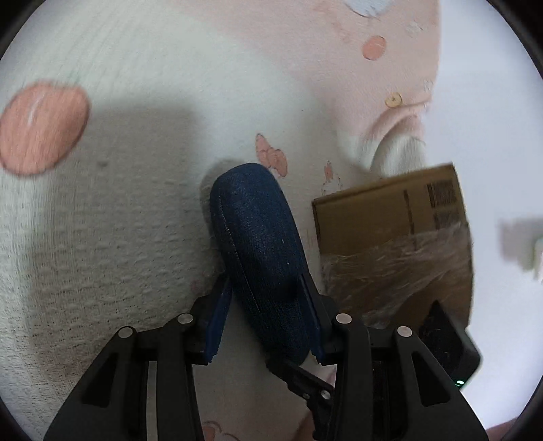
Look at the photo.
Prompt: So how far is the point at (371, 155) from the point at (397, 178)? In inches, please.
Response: 13.4 inches

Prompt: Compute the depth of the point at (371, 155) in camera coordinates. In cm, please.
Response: 47.0 centimeters

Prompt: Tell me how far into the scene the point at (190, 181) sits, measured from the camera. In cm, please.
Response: 11.6 centimeters

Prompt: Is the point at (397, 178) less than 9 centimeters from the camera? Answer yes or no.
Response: No

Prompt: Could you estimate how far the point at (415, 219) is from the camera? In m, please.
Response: 0.170 meters

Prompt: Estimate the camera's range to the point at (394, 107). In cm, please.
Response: 41.0 centimeters

